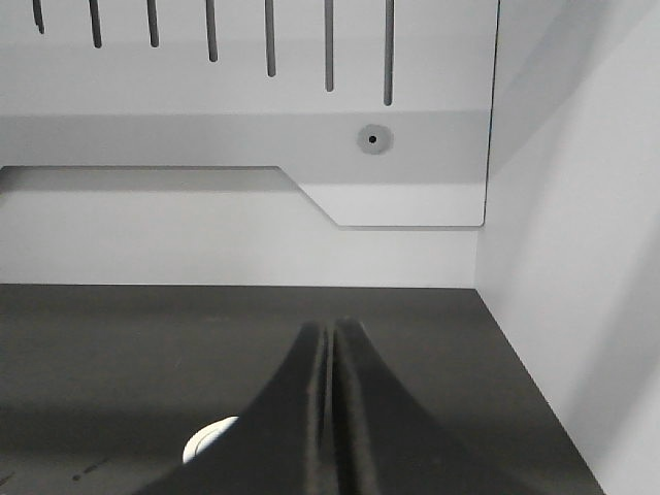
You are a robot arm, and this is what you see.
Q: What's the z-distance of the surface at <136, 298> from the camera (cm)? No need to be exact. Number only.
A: 94
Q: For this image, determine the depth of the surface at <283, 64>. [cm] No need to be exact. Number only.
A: 87
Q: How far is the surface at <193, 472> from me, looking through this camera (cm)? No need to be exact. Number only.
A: 6
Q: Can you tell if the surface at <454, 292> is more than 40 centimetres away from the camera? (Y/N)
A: Y
